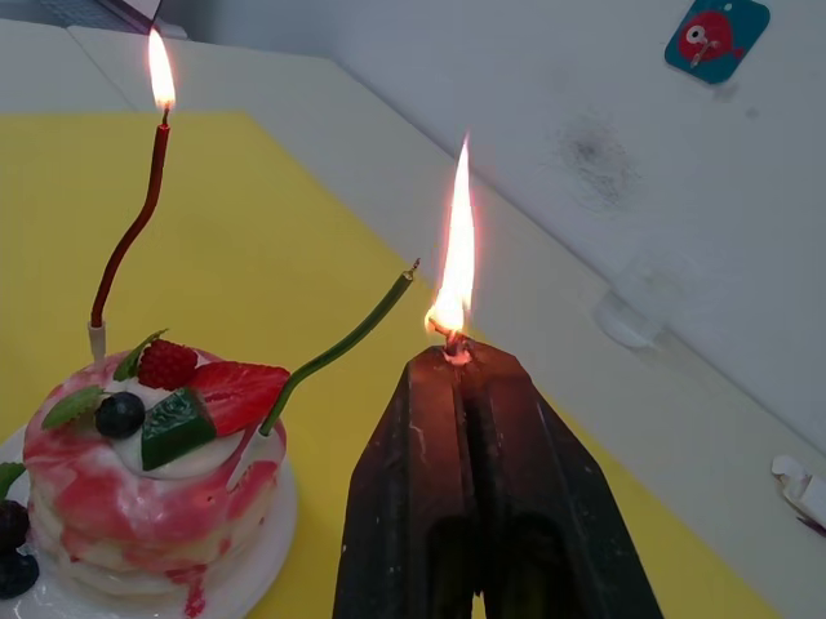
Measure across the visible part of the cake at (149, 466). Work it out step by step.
True size ≈ 8.8 cm
Opposite edges: (113, 596), (183, 346)
Apparent size = √((183 - 113)² + (596 - 346)²) = 260 px
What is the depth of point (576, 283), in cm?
65.3
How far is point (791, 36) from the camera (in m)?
0.540
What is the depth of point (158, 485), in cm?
15.4
